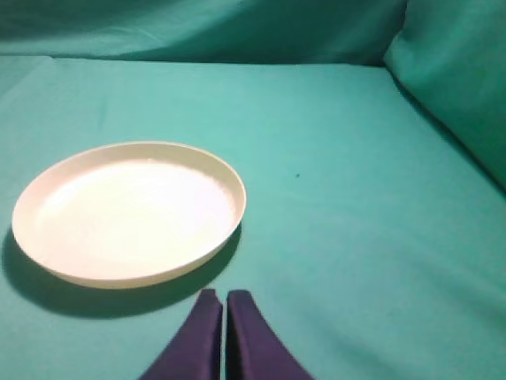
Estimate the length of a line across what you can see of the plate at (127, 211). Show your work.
Actual size: about 17.9 cm
Edge pixels: (11, 227), (246, 203)
Size in pixels = sqrt((246 - 11)^2 + (227 - 203)^2) = 236 px
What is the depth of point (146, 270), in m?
0.32
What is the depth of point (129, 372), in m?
0.25
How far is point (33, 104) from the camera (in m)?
0.55
